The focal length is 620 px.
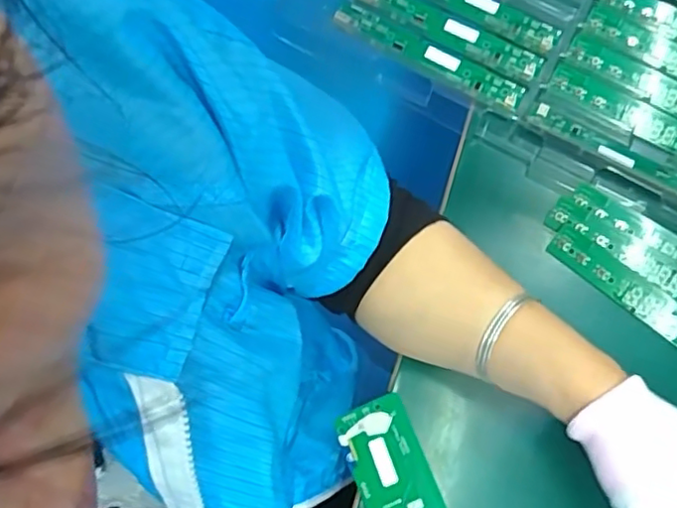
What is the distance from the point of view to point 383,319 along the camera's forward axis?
414 mm

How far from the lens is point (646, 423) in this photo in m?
0.335

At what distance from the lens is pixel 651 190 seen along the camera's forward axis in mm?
467

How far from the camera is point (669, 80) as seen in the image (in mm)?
504

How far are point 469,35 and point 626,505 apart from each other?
1.276 ft

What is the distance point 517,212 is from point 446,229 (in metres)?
0.099

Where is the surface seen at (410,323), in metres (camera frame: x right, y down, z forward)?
(0.048, 0.046, 0.405)

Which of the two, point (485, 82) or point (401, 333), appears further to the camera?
point (485, 82)

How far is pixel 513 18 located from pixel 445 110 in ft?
0.371

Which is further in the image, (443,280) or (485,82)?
(485,82)

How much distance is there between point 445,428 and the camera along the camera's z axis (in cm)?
41.7

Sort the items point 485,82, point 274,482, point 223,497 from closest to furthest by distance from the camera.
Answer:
point 223,497
point 274,482
point 485,82

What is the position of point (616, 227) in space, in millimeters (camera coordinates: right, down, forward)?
(214, -20, 456)

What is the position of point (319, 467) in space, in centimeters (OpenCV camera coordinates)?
(-1.4, 16.4, 47.5)

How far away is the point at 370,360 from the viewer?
0.633 m

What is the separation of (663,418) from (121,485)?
28.4 cm

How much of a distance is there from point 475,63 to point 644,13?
163 mm

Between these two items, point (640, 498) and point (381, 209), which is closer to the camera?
point (640, 498)

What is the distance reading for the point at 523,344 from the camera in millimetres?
375

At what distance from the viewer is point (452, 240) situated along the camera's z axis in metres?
0.410

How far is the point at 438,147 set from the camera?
1.669 feet

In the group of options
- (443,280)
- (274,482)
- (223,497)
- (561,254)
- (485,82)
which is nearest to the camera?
(223,497)

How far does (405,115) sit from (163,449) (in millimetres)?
354
